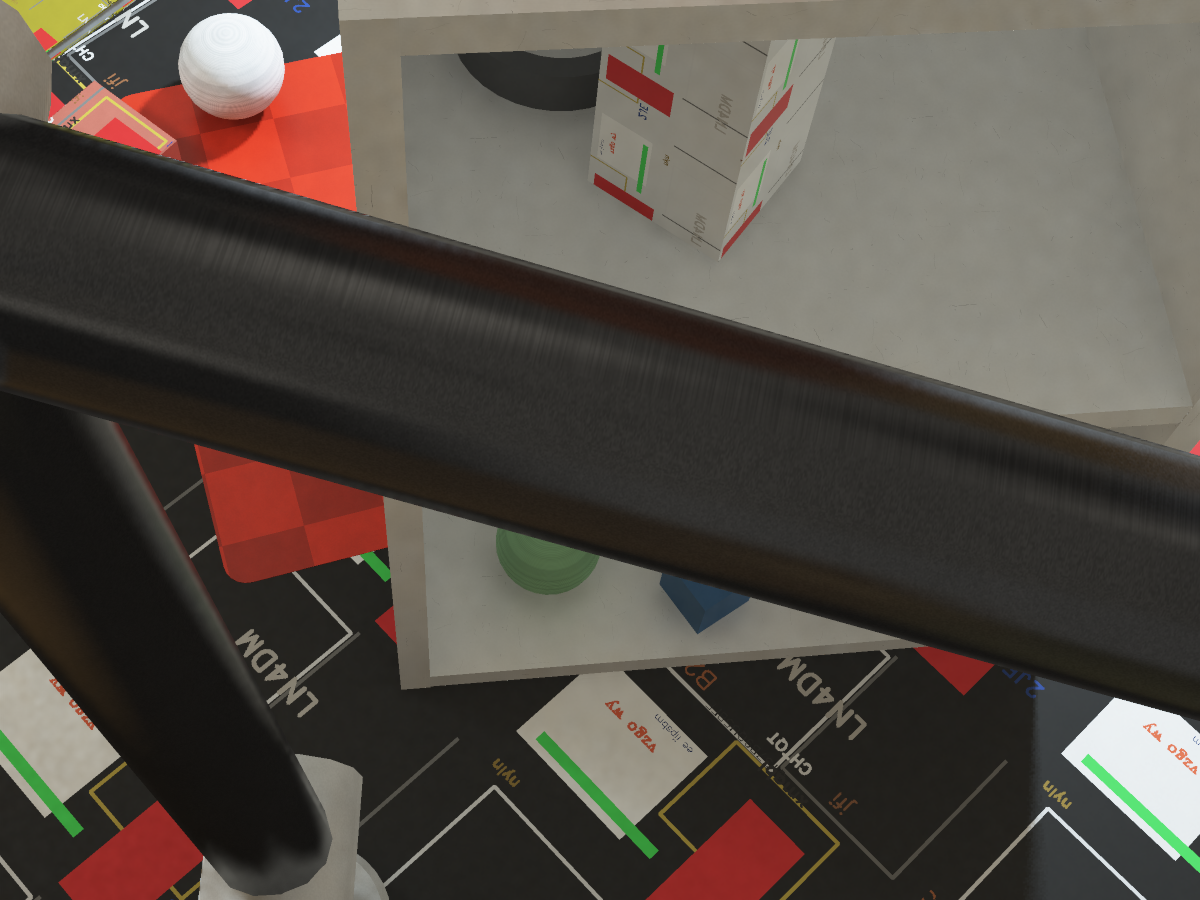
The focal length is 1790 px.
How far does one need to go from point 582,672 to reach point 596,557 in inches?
2.66

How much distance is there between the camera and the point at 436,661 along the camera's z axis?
954mm

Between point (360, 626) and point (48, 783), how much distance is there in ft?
0.590

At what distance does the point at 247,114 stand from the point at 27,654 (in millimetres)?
355

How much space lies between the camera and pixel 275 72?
1.085 meters

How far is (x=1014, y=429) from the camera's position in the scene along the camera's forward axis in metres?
0.322

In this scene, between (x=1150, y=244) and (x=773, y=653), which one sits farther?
(x=773, y=653)

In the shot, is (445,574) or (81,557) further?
(445,574)

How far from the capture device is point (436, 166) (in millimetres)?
774

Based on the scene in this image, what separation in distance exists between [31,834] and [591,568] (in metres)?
0.318

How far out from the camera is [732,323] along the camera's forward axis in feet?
1.078

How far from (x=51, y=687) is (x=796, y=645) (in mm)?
399

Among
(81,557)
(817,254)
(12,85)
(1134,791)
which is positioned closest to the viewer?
(12,85)

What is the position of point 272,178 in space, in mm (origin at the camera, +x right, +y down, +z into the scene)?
(-201, -167, 1101)

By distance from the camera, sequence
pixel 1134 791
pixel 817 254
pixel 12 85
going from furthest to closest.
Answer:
pixel 1134 791 > pixel 817 254 > pixel 12 85

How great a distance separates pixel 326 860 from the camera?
0.725 m

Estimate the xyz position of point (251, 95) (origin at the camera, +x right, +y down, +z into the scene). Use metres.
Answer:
(-0.210, -0.214, 1.079)

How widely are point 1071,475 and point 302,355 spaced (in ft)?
0.448

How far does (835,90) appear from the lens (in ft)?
2.650

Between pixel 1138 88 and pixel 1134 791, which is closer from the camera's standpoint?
pixel 1138 88

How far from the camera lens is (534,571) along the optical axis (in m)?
0.935

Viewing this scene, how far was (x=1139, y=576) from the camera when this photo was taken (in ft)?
1.037

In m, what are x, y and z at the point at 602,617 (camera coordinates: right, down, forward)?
(0.001, 0.091, 0.972)
